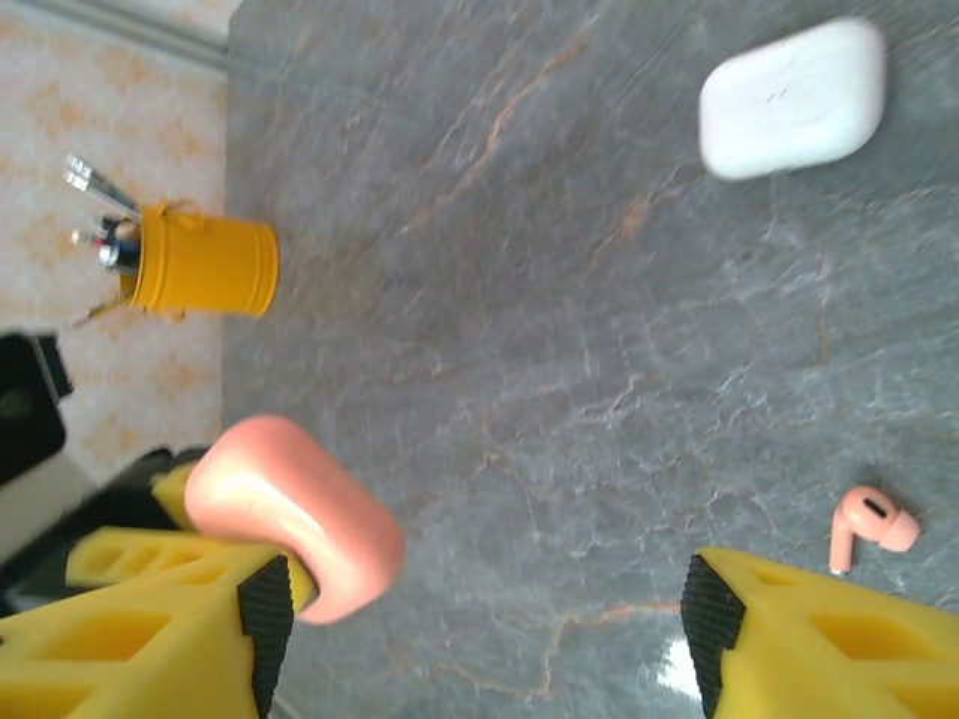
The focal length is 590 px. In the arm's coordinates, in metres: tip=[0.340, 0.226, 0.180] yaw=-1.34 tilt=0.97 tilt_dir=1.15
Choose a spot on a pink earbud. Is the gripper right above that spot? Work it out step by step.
Pink earbud: at (866, 516)
Where the gripper would land: (845, 479)
Error right in the picture ≈ 0.010 m
Error up in the picture ≈ -0.009 m
Picture right, in the arm's axes = (cos(yaw), sin(yaw)) = (cos(-1.34), sin(-1.34)) = (0.229, -0.973)
Picture up, in the arm's axes = (-sin(yaw), cos(yaw)) = (0.973, 0.229)
Move = error right × picture right + error up × picture up = 0.010 × (0.229, -0.973) + (-0.009) × (0.973, 0.229) = (-0.006, -0.012) m
Target = tip + move = (0.340, 0.226) + (-0.006, -0.012) = (0.334, 0.214) m
Length of the move = √((-0.006)² + (-0.012)²) = 0.013 m
Lined up (within 0.02 m)? 0.013 < 0.02, so yes
